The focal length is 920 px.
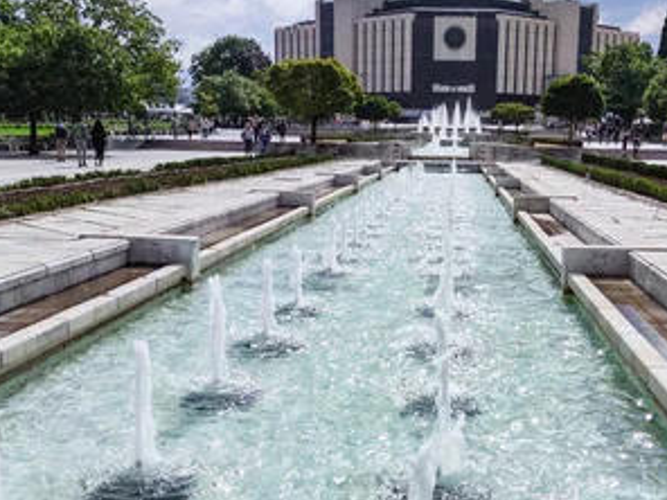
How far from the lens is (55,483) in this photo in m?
4.71

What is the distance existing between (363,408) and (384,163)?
29.3 meters

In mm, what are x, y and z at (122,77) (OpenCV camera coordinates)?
(-7511, -6161, 34249)

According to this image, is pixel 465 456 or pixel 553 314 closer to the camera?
pixel 465 456

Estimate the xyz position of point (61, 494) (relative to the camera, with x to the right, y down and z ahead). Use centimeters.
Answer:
(-133, 120, 457)

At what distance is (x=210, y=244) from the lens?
38.7 feet

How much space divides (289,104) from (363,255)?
25.9 meters

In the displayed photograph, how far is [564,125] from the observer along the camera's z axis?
240ft

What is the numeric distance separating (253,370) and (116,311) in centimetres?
182

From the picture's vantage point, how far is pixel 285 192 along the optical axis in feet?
55.2

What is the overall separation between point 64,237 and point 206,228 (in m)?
2.26

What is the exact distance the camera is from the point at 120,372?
6.71 meters

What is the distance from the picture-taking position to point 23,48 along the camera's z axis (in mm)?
33648

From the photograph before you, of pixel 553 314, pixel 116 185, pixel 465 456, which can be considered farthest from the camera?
pixel 116 185

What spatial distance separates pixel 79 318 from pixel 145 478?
2866mm

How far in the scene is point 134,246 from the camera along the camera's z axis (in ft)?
33.4

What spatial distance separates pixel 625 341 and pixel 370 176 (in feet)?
66.6

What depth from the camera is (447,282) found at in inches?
355

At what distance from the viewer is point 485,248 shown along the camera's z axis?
43.0 ft

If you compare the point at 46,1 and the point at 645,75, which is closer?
the point at 46,1

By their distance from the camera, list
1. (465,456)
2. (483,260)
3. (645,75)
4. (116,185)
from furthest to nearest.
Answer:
1. (645,75)
2. (116,185)
3. (483,260)
4. (465,456)

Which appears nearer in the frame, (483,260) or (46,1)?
(483,260)

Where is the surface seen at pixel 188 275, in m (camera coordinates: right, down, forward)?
(-1.51, 0.28, 9.81)
